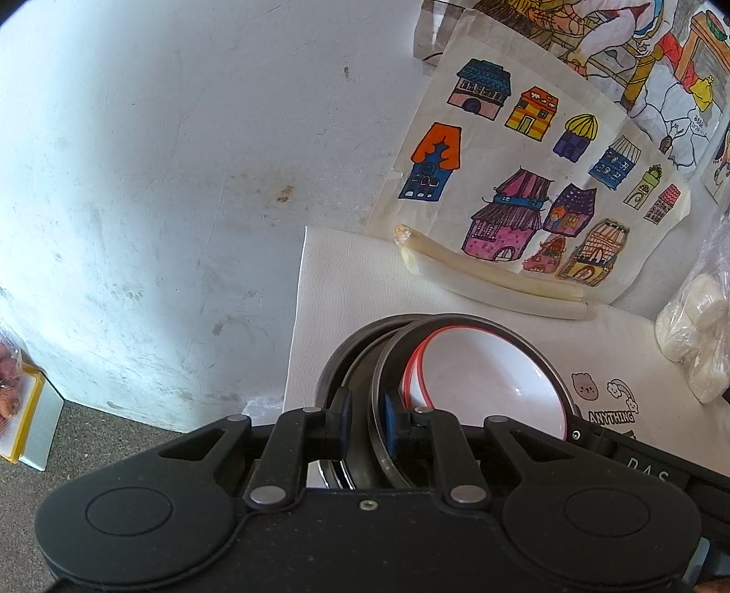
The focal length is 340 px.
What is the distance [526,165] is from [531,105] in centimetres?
5.9

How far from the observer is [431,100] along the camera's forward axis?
0.739 feet

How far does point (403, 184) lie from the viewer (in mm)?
284

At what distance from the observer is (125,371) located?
498mm

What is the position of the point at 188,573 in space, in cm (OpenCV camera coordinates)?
(-2.7, 3.9, 3.5)

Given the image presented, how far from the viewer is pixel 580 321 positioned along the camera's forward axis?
1.146 ft

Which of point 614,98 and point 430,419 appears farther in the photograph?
point 614,98

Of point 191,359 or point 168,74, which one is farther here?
point 191,359

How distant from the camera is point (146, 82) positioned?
0.188 metres

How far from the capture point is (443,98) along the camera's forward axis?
0.224m

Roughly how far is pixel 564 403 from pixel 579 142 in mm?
240

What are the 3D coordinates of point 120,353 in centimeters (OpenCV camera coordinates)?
(-41.3, 6.5, 45.7)

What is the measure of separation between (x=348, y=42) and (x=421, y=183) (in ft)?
0.454

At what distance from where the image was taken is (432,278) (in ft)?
0.949

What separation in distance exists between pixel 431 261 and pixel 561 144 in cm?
16.9

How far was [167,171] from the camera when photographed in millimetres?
254

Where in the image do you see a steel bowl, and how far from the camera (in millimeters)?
[397, 357], 154 millimeters

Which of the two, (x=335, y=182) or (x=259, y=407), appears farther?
(x=259, y=407)
